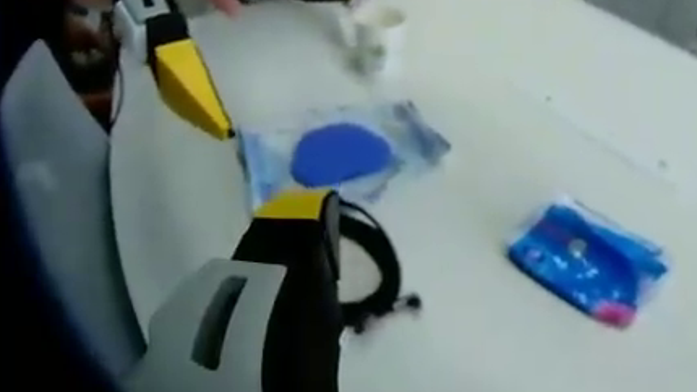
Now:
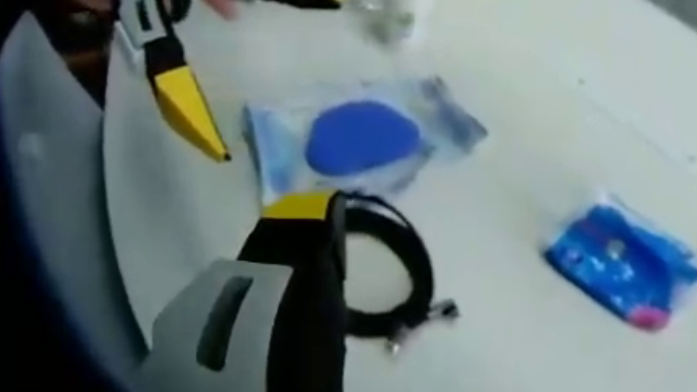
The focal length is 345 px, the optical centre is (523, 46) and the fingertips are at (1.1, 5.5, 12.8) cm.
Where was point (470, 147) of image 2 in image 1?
[436, 159]
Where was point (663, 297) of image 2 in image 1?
[630, 293]
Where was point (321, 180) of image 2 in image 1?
[304, 190]
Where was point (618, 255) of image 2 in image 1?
[580, 253]
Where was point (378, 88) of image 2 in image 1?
[353, 111]
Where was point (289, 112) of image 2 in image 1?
[276, 133]
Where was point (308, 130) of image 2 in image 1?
[293, 150]
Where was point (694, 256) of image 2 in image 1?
[662, 253]
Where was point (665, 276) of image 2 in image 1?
[630, 273]
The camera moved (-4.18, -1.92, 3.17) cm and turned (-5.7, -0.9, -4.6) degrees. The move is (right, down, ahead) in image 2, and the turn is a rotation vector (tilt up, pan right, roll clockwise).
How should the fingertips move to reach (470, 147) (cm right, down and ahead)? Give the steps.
Match in image 1: (436, 159)
Lens distortion: too large to triangulate
Estimated depth ≈ 31.3 cm
Right of the camera ≈ -4.9 cm
Down from the camera ≈ 9.6 cm
From the fingertips = (right, down, depth) − fingertips = (-4.9, 9.6, 31.3) − (1.1, 5.5, 12.8) = (-6.0, 4.1, 18.5) cm
Is that point where the fingertips would close? no
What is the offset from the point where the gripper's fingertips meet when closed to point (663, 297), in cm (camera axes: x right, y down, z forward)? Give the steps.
Match in image 1: (630, 293)
Lens distortion: too large to triangulate
Estimated depth ≈ 22.3 cm
Right of the camera ≈ 12.3 cm
Down from the camera ≈ 22.0 cm
From the fingertips = (right, down, depth) − fingertips = (12.3, 22.0, 22.3) − (1.1, 5.5, 12.8) = (11.2, 16.5, 9.5) cm
Is that point where the fingertips would close? no
